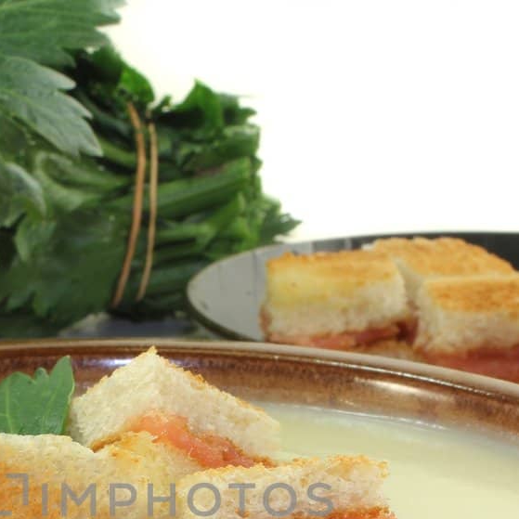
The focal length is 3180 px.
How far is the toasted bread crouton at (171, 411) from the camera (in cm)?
50.5
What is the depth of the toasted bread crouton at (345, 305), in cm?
74.4
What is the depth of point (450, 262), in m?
0.777
